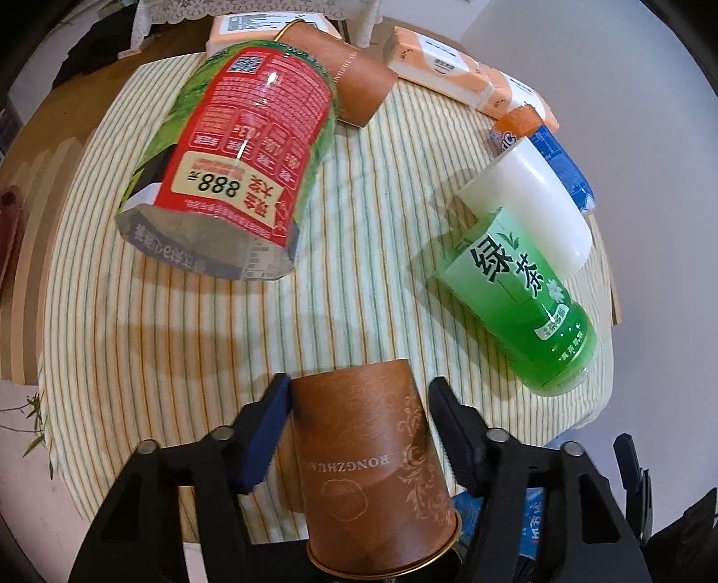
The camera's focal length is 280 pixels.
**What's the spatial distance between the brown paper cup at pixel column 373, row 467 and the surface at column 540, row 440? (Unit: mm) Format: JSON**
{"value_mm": 194}

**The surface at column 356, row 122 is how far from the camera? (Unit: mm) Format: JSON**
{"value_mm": 164}

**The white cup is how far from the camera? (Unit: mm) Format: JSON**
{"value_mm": 141}

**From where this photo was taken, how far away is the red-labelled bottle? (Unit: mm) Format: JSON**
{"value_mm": 69}

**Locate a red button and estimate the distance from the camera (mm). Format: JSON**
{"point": null, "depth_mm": null}

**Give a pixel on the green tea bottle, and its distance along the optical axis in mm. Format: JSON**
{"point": [521, 310], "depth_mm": 131}

